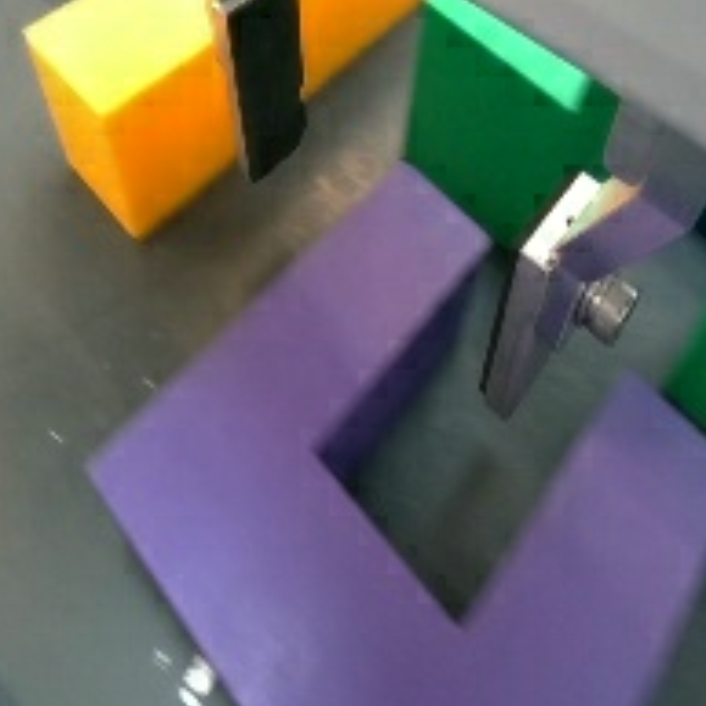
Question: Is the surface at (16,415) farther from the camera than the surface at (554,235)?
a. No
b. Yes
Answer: b

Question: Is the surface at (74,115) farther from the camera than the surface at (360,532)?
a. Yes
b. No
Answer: a

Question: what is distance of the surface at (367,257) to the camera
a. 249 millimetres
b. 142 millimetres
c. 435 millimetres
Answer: b

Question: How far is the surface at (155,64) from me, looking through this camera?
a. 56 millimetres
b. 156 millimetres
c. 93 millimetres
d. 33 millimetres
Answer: b

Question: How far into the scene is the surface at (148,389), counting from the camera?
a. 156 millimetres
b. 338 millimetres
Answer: a

